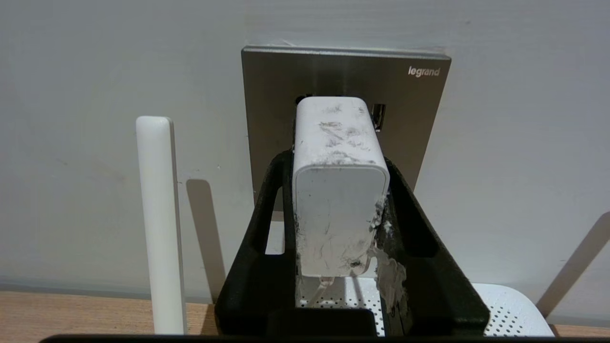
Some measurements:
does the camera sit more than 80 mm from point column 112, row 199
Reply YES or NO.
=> YES.
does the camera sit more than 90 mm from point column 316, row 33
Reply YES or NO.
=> YES.
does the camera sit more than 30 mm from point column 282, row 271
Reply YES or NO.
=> YES.
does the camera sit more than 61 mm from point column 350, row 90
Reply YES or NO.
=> YES.
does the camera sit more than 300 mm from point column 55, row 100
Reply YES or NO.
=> NO.
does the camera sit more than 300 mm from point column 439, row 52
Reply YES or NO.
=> NO.
